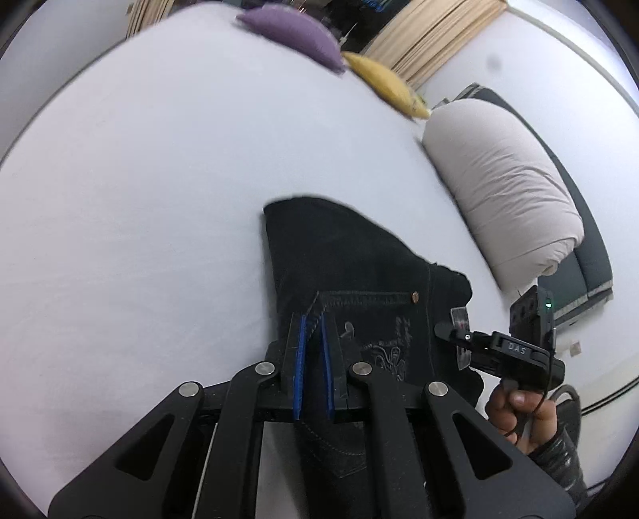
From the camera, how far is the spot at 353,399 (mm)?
I'd estimate 68 mm.
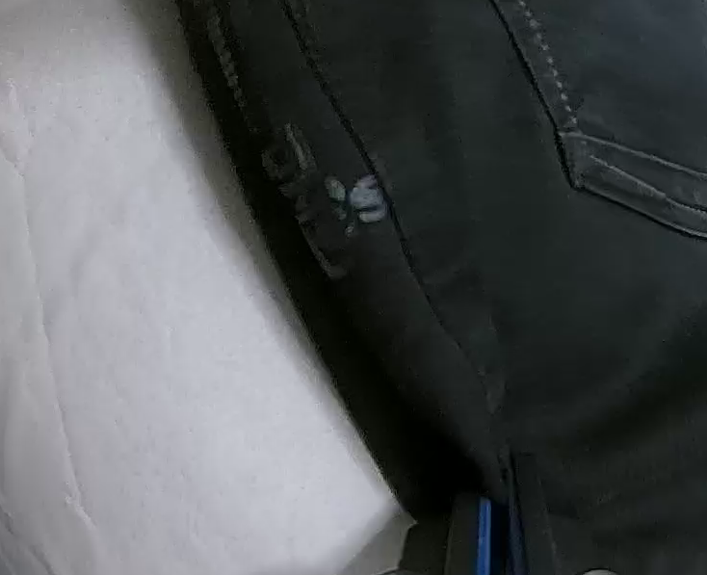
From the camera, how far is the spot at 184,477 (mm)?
I'd estimate 122 mm.
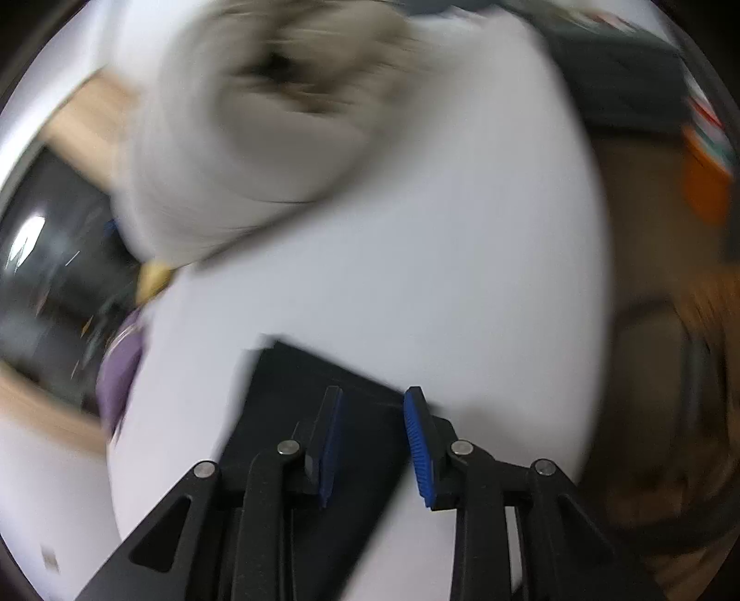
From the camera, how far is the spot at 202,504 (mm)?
I'd estimate 54 mm.
